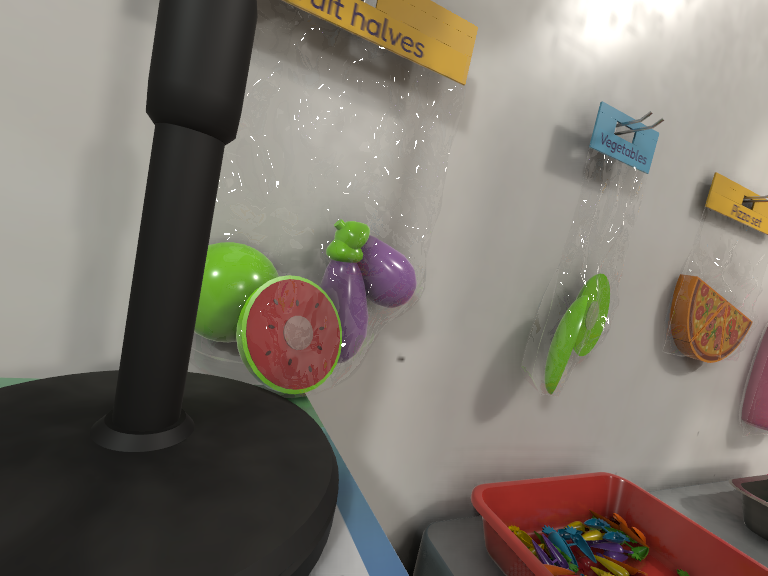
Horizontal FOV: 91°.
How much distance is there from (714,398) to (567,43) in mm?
621

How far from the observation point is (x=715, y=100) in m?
0.50

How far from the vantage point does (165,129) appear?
0.385 ft

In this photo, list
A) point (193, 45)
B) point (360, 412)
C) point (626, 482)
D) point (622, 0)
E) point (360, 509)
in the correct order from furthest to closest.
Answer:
point (626, 482) → point (622, 0) → point (360, 412) → point (360, 509) → point (193, 45)

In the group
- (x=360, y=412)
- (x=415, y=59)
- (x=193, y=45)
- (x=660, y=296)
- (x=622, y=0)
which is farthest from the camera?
(x=660, y=296)

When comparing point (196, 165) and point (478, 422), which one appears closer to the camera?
point (196, 165)

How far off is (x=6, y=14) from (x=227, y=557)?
1.036 ft

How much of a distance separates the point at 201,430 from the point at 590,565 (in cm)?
44.1

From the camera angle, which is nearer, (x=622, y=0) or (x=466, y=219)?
(x=466, y=219)

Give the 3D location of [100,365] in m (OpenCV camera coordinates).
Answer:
(-0.202, 0.055, 0.271)

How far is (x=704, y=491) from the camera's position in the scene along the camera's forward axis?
63.0cm

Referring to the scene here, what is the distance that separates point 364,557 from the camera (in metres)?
0.13

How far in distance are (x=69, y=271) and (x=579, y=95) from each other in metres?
0.49

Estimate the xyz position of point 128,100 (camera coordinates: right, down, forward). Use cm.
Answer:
(-16.9, -12.4, 25.1)

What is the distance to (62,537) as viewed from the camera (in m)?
0.09

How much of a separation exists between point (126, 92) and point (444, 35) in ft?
0.77

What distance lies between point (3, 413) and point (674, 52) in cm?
66.1

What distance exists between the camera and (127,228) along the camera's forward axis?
263 millimetres

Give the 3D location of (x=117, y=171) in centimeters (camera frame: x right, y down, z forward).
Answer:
(-17.9, -7.8, 25.5)

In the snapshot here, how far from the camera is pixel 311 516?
0.12m

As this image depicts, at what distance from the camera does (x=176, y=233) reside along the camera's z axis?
0.12 meters

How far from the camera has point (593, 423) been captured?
51.5 centimetres

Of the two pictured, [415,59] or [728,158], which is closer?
[415,59]
